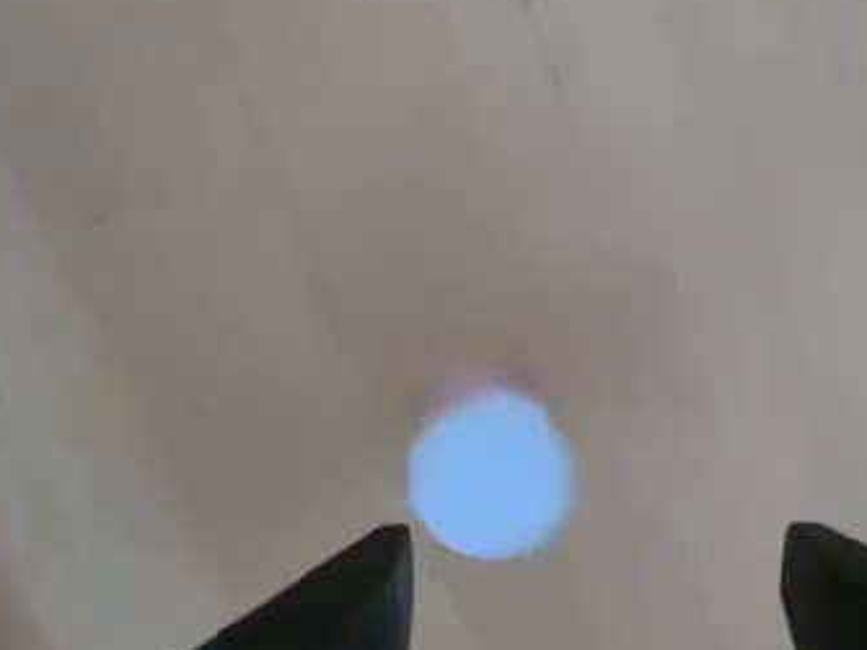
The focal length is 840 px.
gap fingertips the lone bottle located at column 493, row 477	3 centimeters.
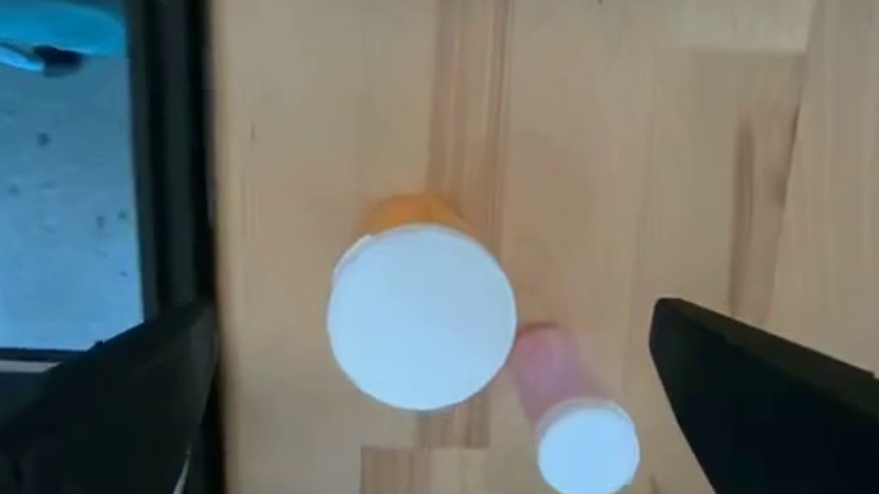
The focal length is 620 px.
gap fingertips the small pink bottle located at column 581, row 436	7 centimeters.
